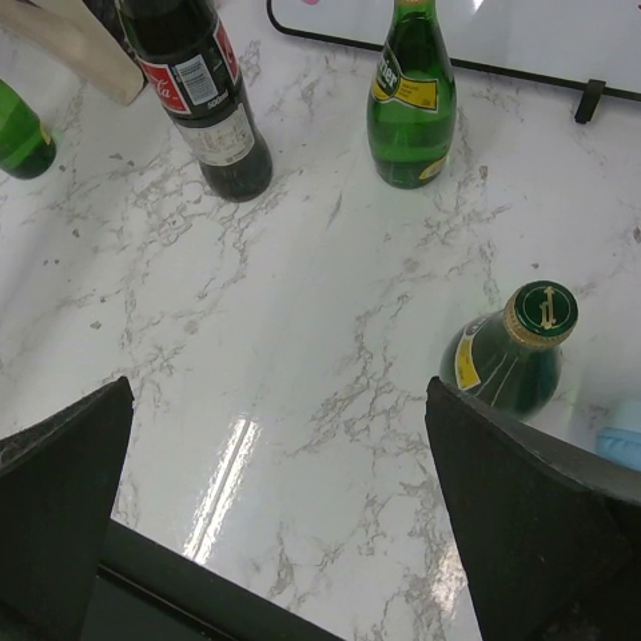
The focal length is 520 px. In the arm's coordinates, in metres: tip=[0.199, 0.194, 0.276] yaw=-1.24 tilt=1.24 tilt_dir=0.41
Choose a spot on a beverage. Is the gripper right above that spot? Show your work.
Beverage: pixel (411, 96)
Going straight down, the gripper lands at: (357, 472)
Offset right in the image ≈ 0.061 m
Offset up in the image ≈ 0.239 m
Image right, in the arm's axes = (cos(yaw), sin(yaw)) = (cos(-1.24), sin(-1.24)) = (0.325, -0.946)
Image up, in the arm's axes = (-sin(yaw), cos(yaw)) = (0.946, 0.325)
Move = offset right × image right + offset up × image up = 0.061 × (0.325, -0.946) + 0.239 × (0.946, 0.325) = (0.246, 0.020) m
New position = tip + move = (0.199, 0.194) + (0.246, 0.020) = (0.445, 0.214) m
Distance to move = √(0.246² + 0.020²) = 0.247 m
Lined up (within 0.02 m)? 0.247 ≥ 0.02, so no
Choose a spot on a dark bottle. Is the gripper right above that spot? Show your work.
Dark bottle: pixel (176, 36)
Going straight down, the gripper lands at: (357, 472)
Offset right in the image ≈ -0.081 m
Offset up in the image ≈ 0.245 m
Image right, in the arm's axes = (cos(yaw), sin(yaw)) = (cos(-1.24), sin(-1.24)) = (0.325, -0.946)
Image up, in the arm's axes = (-sin(yaw), cos(yaw)) = (0.946, 0.325)
Move = offset right × image right + offset up × image up = -0.081 × (0.325, -0.946) + 0.245 × (0.946, 0.325) = (0.205, 0.156) m
New position = tip + move = (0.199, 0.194) + (0.205, 0.156) = (0.404, 0.350) m
Distance to move = √(0.205² + 0.156²) = 0.258 m
Lined up (within 0.02 m)? 0.258 ≥ 0.02, so no
